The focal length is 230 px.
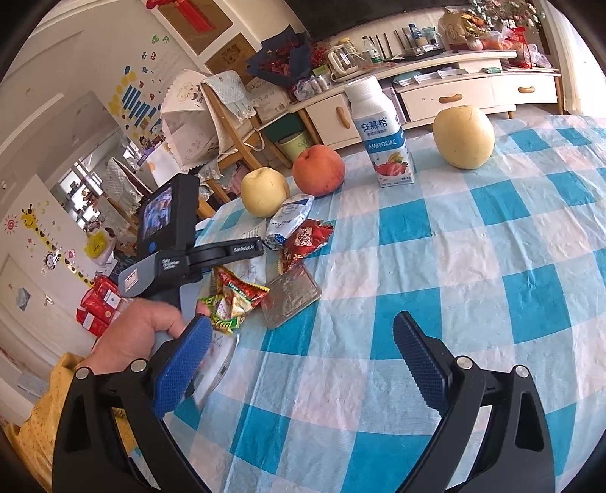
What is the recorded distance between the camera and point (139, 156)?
1.242 metres

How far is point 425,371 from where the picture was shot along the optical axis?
0.073m

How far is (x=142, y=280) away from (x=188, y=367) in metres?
0.111

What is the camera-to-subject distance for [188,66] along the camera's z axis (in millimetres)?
1300

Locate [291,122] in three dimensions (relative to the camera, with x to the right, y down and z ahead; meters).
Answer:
(-0.085, -0.843, 1.366)

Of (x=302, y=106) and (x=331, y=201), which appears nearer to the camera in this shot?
(x=331, y=201)

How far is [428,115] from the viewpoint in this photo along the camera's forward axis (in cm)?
99.2

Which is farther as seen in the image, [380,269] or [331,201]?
[331,201]

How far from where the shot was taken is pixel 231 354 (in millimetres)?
227

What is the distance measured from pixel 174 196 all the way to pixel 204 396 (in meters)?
0.213

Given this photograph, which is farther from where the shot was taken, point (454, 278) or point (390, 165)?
point (390, 165)

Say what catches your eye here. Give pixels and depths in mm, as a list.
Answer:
- yogurt bottle (383, 133): 223 mm

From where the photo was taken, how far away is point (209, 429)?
0.174m

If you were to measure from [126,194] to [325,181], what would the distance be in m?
1.421

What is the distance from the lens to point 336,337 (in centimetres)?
18.7

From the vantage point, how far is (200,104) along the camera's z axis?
3.489ft

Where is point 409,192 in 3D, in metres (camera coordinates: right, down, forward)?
(0.124, -0.069, 0.252)

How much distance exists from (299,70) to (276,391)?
5.006 ft
